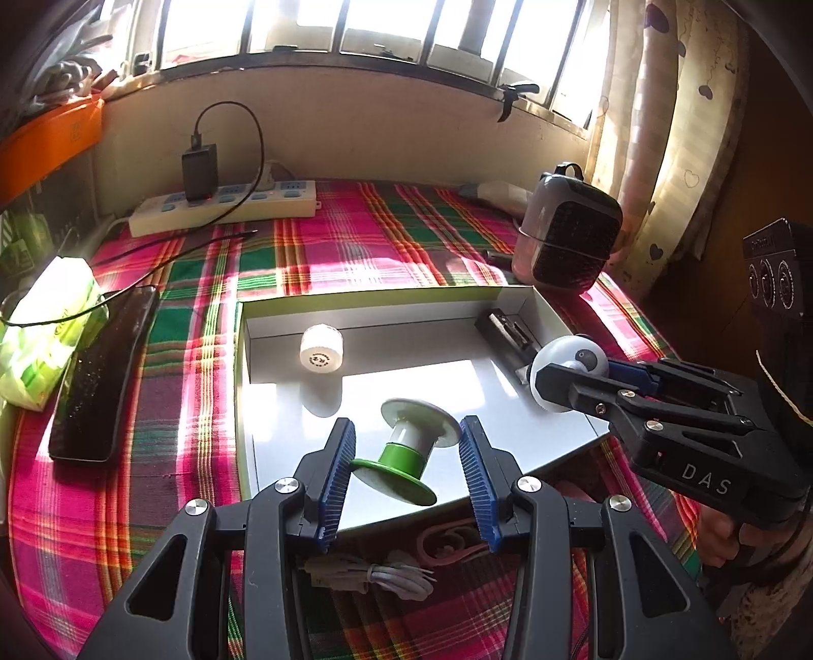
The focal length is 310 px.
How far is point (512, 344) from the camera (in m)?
0.229
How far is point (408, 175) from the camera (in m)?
0.493
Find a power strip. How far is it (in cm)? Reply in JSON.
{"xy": [221, 204], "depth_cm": 29.7}
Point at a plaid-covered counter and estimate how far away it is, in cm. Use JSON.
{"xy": [356, 239], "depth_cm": 33.1}
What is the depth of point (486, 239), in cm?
40.4
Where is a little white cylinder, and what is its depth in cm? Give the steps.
Position in the image: (320, 349)
Edges: (300, 349), (343, 349)
Size in the image = 343 - 300 = 43 px
Physical size ≈ 2.7 cm
Depth = focal length * physical size / size in the image = 310 * 2.7 / 43 = 19.5 cm
